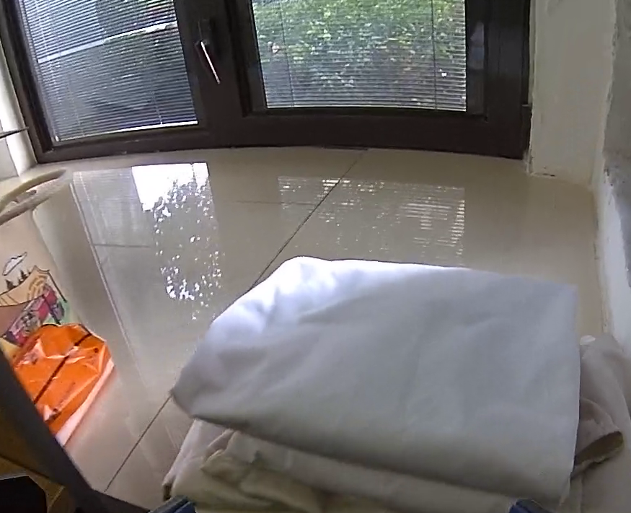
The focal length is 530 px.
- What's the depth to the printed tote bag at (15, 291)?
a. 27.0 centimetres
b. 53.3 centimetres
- b.
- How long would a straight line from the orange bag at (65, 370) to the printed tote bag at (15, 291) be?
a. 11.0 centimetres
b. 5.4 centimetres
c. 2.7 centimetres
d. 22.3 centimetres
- a.
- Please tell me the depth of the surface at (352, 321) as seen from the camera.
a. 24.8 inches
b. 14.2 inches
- b.
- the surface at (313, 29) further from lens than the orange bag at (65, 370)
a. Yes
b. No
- a.
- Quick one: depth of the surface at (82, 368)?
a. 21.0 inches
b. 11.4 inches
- a.
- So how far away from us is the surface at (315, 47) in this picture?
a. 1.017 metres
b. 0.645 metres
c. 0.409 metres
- a.
